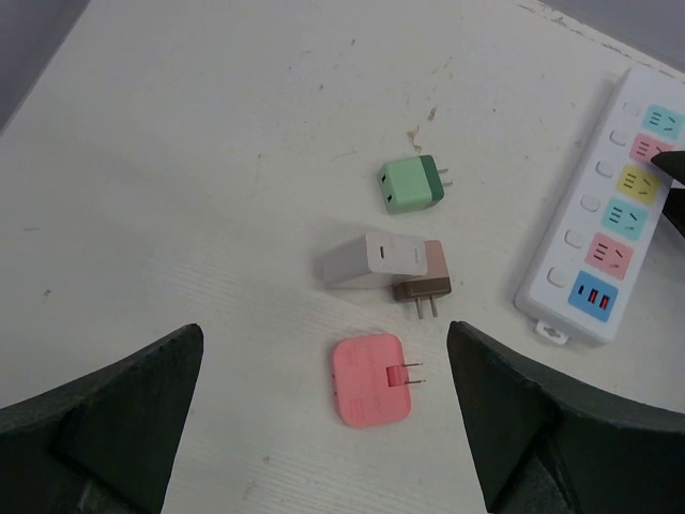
In this image, the depth of the spot at (513, 55) is roughly 43.5 centimeters.
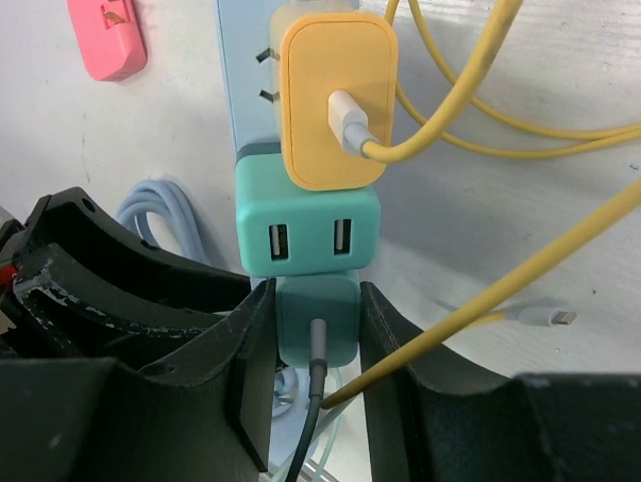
In this image, the depth of the spot at (181, 52) is roughly 25.6 centimeters.
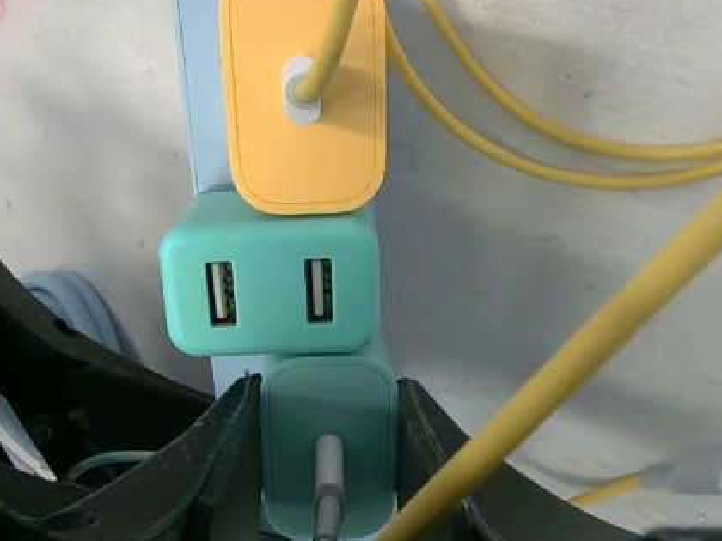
In this image, the depth of the spot at (303, 151) is roughly 11.7 centimeters.
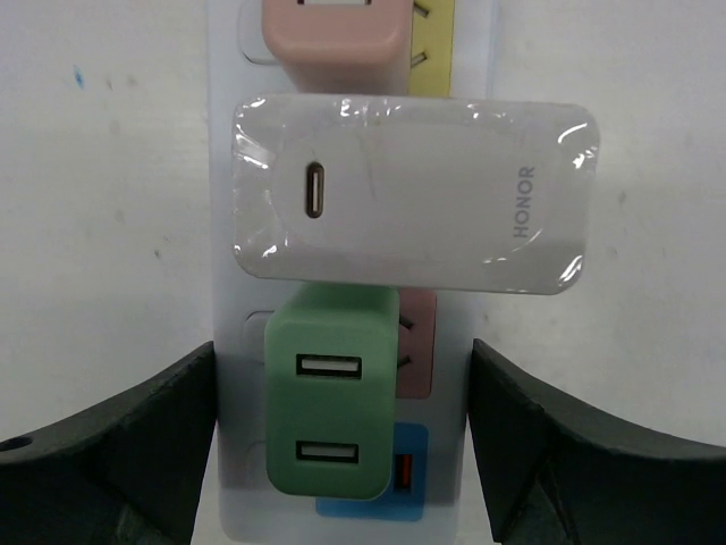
In this image, the depth of the spot at (421, 375) is roughly 12.6 centimeters.
